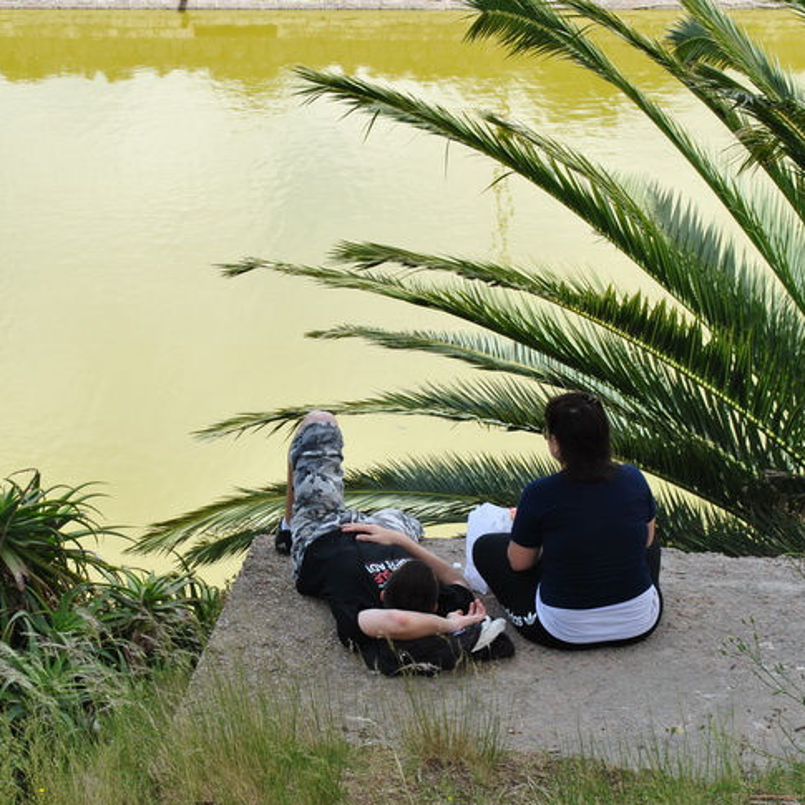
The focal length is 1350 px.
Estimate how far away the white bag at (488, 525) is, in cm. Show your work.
Edges: (494, 504), (473, 590)
Physical size ~ 33.1 cm
Size in the image = sqrt((494 - 473)**2 + (590 - 504)**2) = 89 px
Distance = focal length * physical size / size in the image = 1350 * 33.1 / 89 = 502.1 cm
